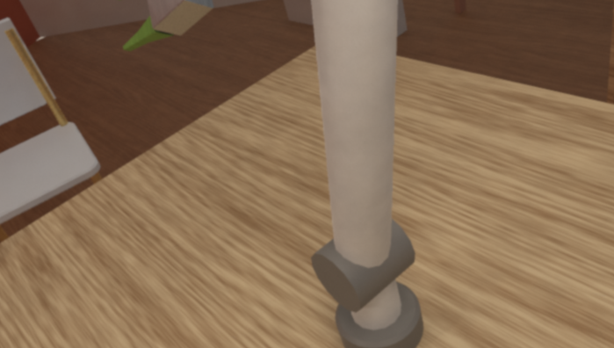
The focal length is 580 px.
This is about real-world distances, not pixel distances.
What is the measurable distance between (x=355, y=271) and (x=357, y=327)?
0.096 metres

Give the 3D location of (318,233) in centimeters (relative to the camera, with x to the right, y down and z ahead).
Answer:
(1.5, 7.6, 74.3)

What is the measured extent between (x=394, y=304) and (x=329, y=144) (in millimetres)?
215

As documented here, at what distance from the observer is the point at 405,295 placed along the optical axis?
583 mm

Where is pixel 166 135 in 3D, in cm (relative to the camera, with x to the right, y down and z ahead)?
(-67.4, -18.3, 277.5)

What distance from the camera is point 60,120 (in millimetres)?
2017

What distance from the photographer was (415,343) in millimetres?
564

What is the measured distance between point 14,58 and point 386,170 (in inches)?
70.96

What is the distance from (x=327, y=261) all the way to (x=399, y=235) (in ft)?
0.229

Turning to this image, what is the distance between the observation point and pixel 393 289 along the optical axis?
1.782 ft

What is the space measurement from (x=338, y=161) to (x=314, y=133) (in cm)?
52.8

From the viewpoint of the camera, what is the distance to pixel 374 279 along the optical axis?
0.505 meters

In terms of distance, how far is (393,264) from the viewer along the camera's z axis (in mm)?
515

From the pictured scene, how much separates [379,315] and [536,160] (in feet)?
1.124

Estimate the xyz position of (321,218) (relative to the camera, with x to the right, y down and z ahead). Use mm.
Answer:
(19, 59, 765)

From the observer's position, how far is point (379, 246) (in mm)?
485

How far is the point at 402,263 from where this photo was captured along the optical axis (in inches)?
20.52

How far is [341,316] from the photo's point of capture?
582mm
